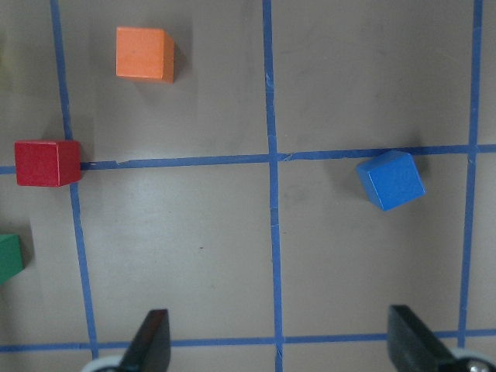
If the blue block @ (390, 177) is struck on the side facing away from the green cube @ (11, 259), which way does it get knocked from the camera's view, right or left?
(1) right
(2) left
2
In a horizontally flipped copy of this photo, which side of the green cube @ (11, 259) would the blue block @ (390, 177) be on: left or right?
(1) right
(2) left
2
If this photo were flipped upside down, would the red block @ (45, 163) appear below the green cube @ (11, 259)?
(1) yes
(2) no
1
